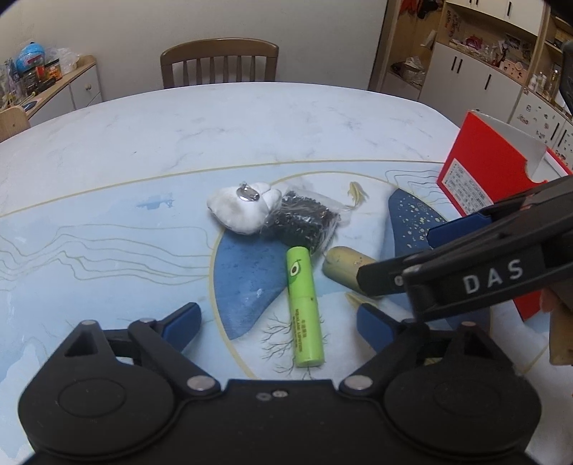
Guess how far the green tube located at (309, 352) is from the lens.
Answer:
It's 5.6 in away.
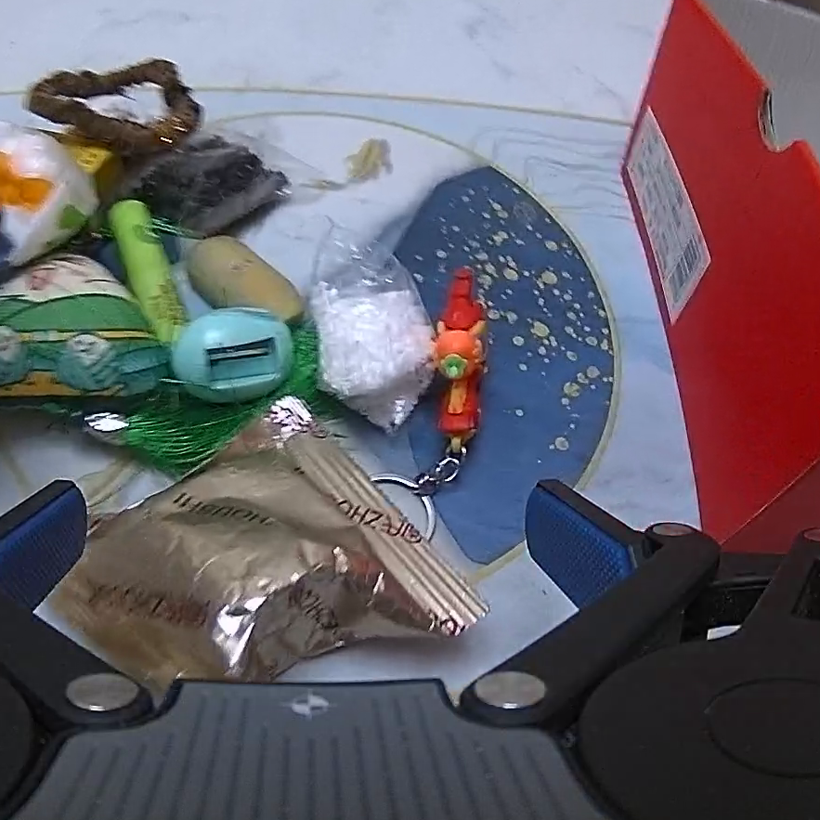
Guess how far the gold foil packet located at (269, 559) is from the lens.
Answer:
It's 6.2 in away.
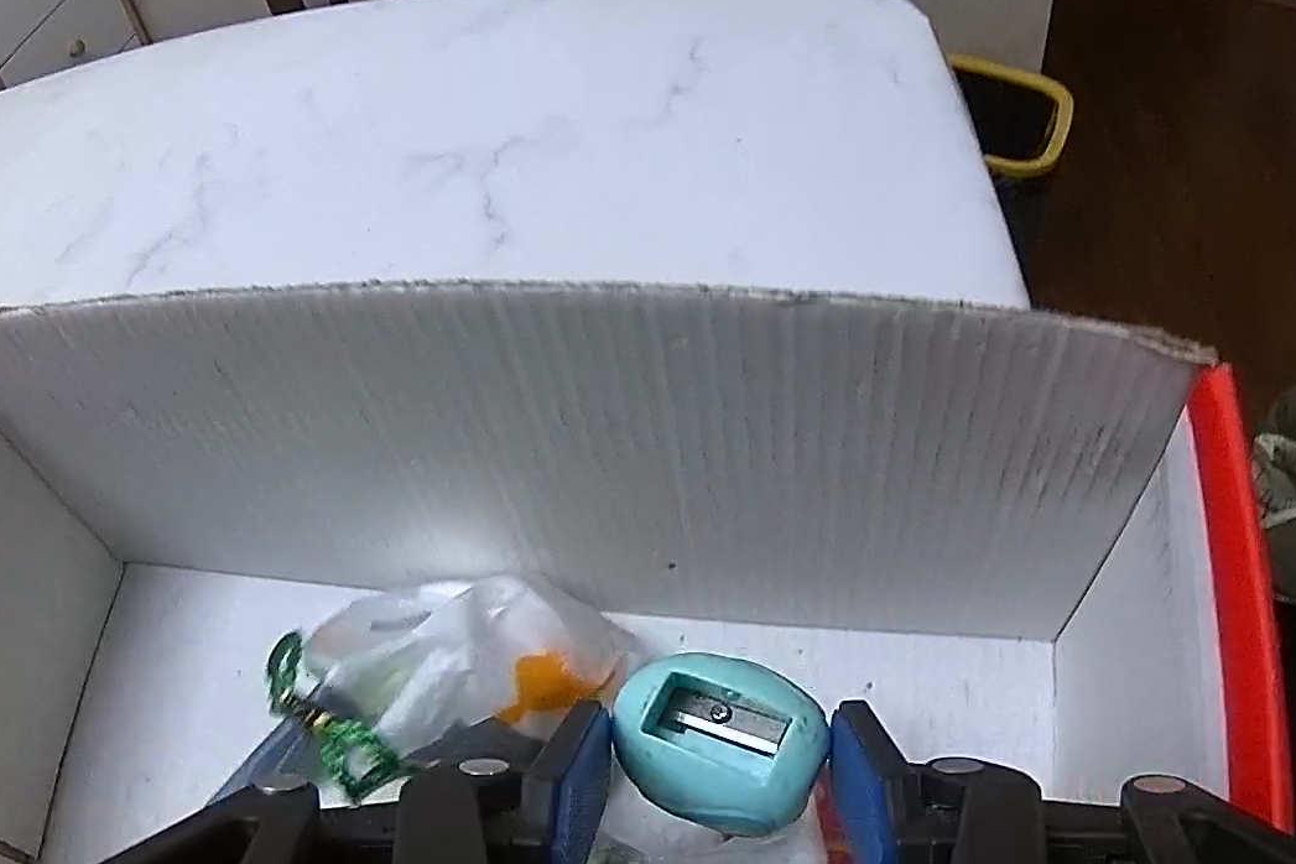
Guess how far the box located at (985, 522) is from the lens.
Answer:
It's 7.0 in away.
